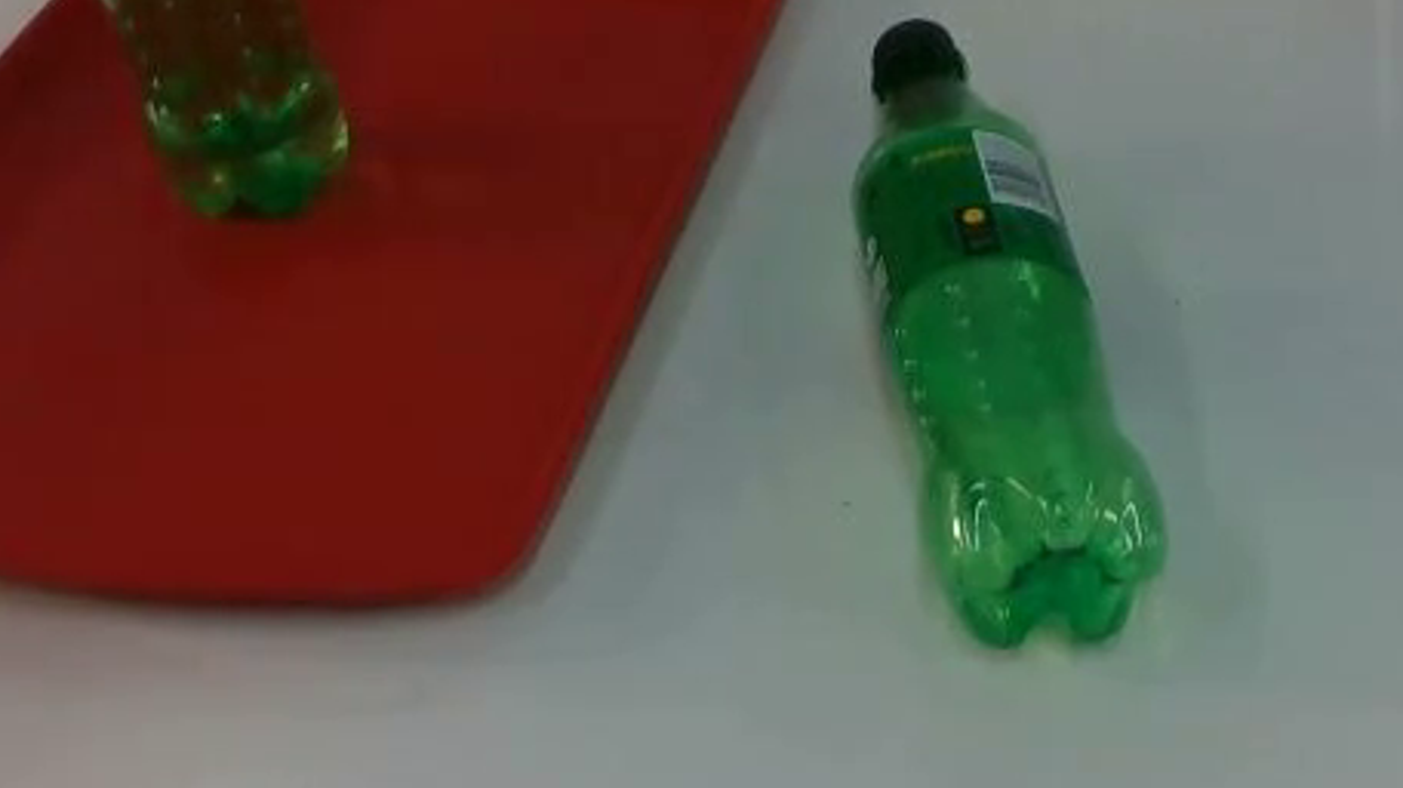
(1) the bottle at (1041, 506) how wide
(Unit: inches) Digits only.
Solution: 2.2
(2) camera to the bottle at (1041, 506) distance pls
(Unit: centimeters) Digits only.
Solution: 46.6
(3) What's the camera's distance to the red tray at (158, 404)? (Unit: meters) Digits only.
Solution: 0.560
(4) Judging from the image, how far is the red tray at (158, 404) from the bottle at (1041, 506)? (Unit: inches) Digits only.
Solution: 10.8
